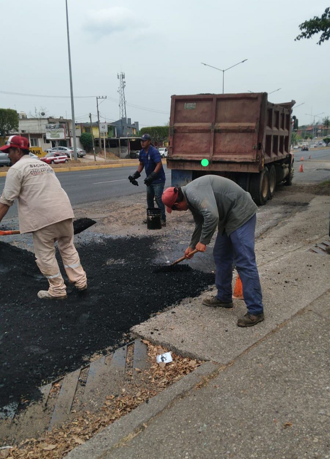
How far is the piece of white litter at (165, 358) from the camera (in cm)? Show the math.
Endpoints: (156, 357), (172, 357)
Real size ≈ 13.5 cm
Apparent size = 172 - 156 = 16 px
Focal length ≈ 380 px
Distance = focal length * real size / apparent size = 380 * 13.5 / 16 = 320.6 cm
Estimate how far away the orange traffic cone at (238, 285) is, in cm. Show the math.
Endpoints: (237, 273), (237, 299)
Real size ≈ 28.1 cm
Apparent size = 299 - 273 = 26 px
Distance = focal length * real size / apparent size = 380 * 28.1 / 26 = 410.7 cm
